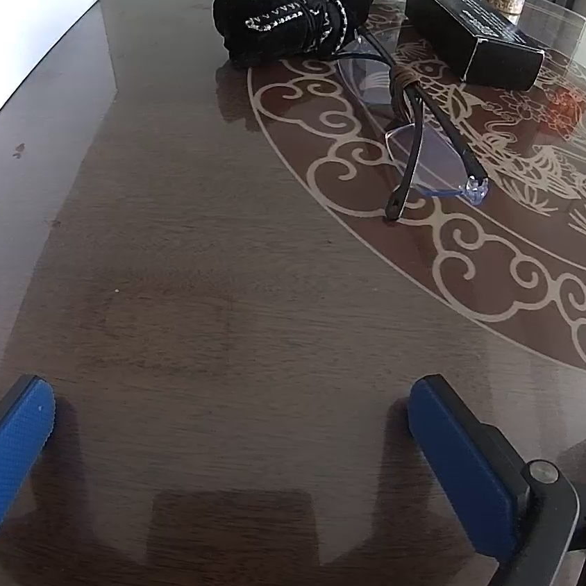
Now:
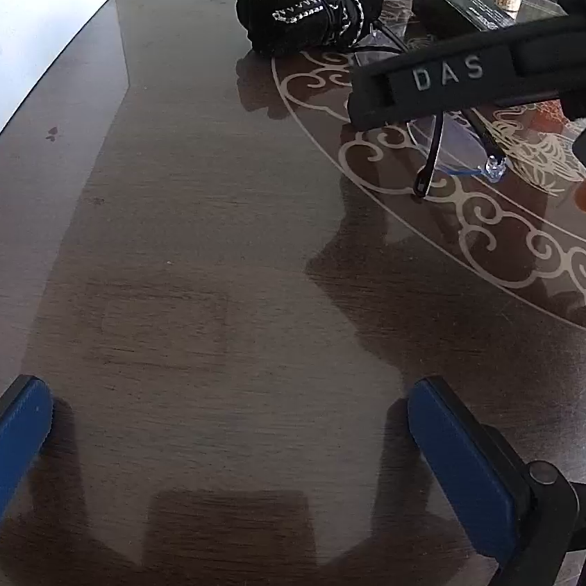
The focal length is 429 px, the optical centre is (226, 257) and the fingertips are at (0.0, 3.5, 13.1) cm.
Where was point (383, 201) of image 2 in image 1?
[351, 225]
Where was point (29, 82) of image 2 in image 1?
[3, 96]
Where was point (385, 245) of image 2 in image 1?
[349, 274]
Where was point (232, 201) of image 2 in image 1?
[186, 225]
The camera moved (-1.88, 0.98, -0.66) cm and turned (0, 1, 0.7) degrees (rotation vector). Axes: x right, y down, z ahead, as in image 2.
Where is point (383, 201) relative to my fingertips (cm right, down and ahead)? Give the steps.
Same point in image 1: (351, 225)
Lens distortion: too large to triangulate
Estimated depth ≈ 16.1 cm
Right of the camera ≈ 6.2 cm
Down from the camera ≈ -2.2 cm
Offset = (right, down, depth) − fingertips = (6.2, -2.2, 16.1) − (0.0, 3.5, 13.1) = (6.2, -5.7, 3.0) cm
Would closing now pinch that exact spot? no
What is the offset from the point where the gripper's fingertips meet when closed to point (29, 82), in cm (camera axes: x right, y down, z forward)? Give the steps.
Same point in image 1: (3, 96)
Lens distortion: too large to triangulate
Estimated depth ≈ 21.0 cm
Right of the camera ≈ -11.1 cm
Down from the camera ≈ -9.9 cm
Offset = (right, down, depth) − fingertips = (-11.1, -9.9, 21.0) − (0.0, 3.5, 13.1) = (-11.1, -13.4, 7.9) cm
Would closing now pinch that exact spot? no
